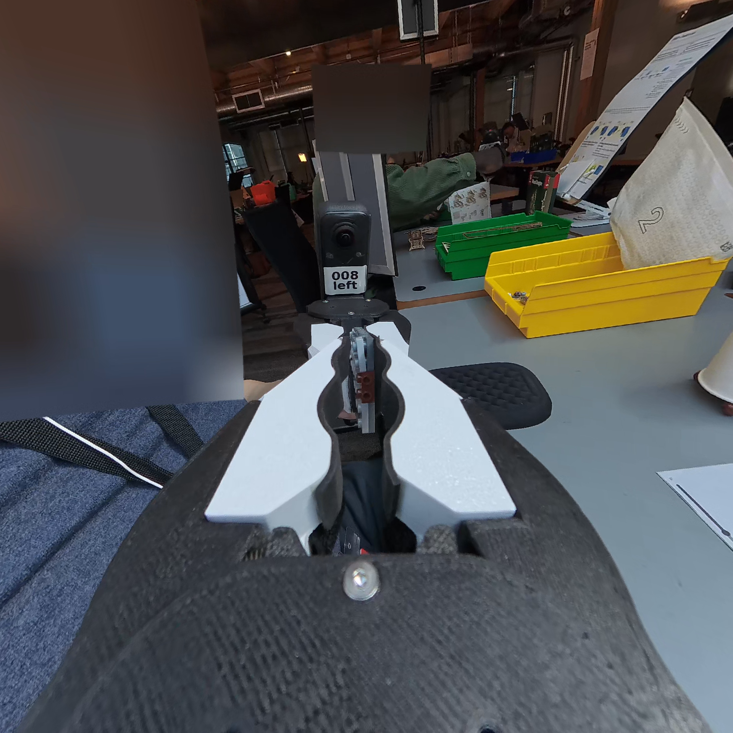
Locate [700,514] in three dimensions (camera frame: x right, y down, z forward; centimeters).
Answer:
(28.8, 12.7, 26.5)

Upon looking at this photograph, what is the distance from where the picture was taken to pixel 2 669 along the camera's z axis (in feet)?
0.419

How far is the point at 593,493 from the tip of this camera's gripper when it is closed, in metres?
0.296

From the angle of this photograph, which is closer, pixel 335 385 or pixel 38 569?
pixel 335 385

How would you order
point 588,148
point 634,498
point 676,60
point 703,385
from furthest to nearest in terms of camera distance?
point 588,148, point 676,60, point 703,385, point 634,498

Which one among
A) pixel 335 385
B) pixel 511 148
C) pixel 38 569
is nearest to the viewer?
pixel 335 385

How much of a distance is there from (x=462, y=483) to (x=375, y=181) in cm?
69.0

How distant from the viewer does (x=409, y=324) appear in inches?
9.79

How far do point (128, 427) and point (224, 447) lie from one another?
185 mm

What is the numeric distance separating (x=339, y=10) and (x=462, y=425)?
18.208 ft

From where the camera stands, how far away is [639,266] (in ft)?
1.760

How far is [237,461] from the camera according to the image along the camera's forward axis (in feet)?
0.248

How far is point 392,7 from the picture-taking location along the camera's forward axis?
3.631 metres

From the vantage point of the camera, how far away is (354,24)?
3717 millimetres

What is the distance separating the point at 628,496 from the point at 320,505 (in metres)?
0.347

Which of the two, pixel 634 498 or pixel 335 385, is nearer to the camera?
pixel 335 385

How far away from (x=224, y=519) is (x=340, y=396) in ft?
0.173

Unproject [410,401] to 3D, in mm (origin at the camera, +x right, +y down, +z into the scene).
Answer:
(14, 11, 94)

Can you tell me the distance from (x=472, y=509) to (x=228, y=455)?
0.059 m

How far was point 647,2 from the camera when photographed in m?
4.363

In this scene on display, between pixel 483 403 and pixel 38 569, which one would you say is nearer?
pixel 38 569

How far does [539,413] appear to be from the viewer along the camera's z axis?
1.233ft

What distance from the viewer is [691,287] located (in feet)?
1.531

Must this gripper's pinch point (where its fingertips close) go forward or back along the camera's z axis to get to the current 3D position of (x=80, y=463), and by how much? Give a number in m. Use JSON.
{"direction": "forward", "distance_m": 0.023}

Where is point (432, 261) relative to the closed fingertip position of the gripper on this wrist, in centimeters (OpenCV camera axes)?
(21.4, -32.6, 84.0)

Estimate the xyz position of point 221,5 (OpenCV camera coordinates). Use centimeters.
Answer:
(-171.1, -425.7, 362.3)

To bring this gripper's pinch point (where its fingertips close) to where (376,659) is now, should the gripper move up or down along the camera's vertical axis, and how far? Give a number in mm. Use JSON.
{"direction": "down", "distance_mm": 53}
